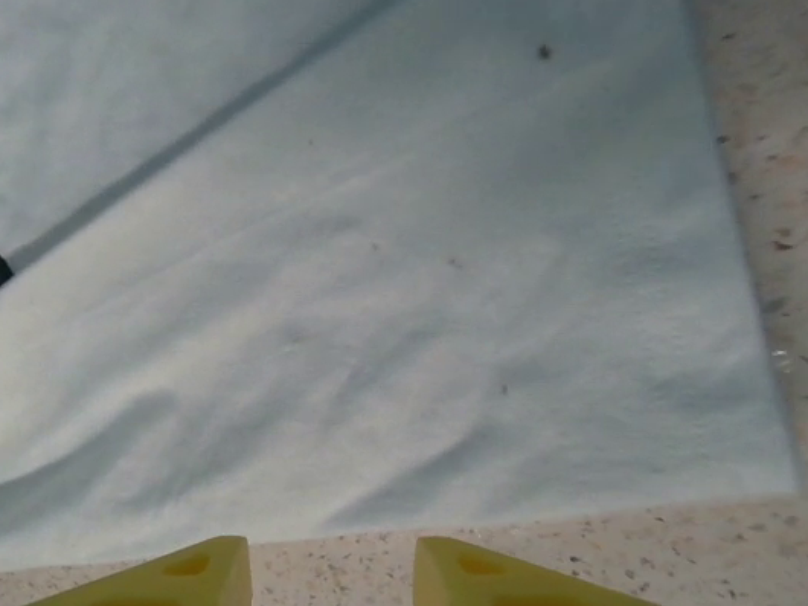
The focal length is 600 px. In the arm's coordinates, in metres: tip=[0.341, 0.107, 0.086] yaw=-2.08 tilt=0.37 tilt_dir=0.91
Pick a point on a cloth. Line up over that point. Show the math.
Cloth: at (375, 252)
Spot straight below the gripper: (434, 365)
Error right in the picture ~ -0.017 m
Error up in the picture ~ 0.030 m
Picture right, in the arm's axes = (cos(yaw), sin(yaw)) = (cos(-2.08), sin(-2.08)) = (-0.487, -0.873)
Picture up, in the arm's axes = (-sin(yaw), cos(yaw)) = (0.873, -0.487)
Move = error right * picture right + error up * picture up = -0.017 * (-0.487, -0.873) + 0.030 * (0.873, -0.487) = (0.034, 0.000) m
Target = tip + move = (0.341, 0.107) + (0.034, 0.000) = (0.375, 0.107) m
Length of the move = sqrt(0.034**2 + 0.000**2) = 0.034 m
Already lined up (within 0.02 m)? 0.034 >= 0.02, so no
